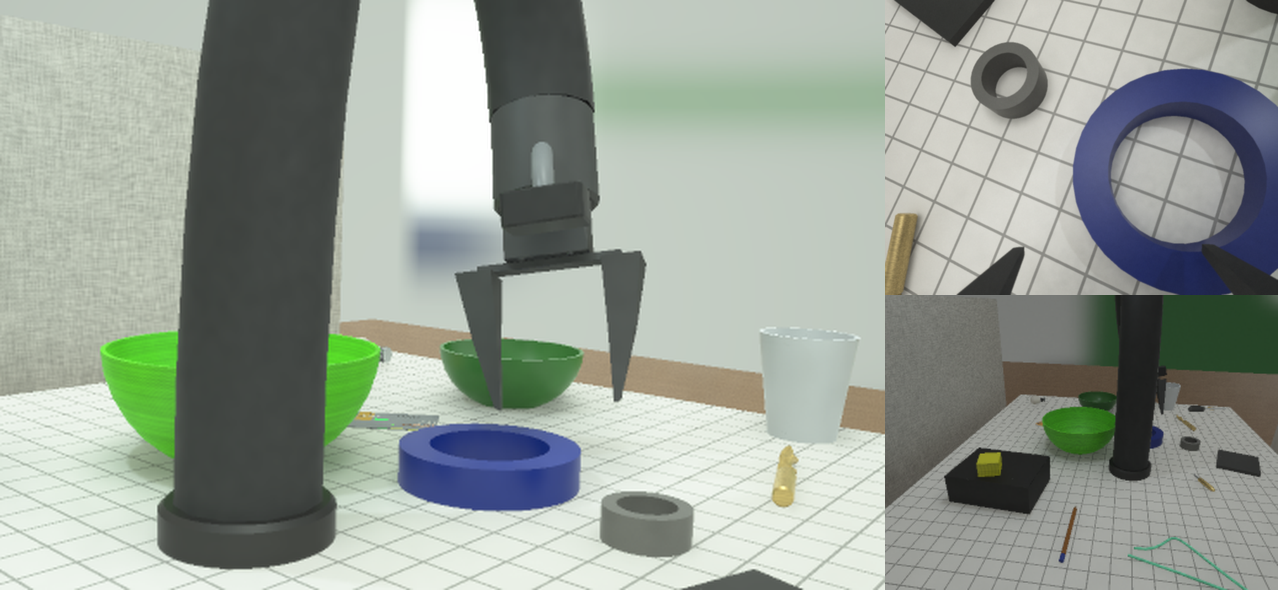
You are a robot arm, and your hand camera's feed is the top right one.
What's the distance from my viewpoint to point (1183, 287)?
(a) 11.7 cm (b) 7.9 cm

a

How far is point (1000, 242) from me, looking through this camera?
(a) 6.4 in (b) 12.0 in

a

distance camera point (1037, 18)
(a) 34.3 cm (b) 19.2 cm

b

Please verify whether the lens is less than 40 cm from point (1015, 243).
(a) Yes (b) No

a

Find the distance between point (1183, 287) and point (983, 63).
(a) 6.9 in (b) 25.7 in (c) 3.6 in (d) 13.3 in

a

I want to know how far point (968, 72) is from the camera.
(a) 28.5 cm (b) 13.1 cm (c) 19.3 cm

c

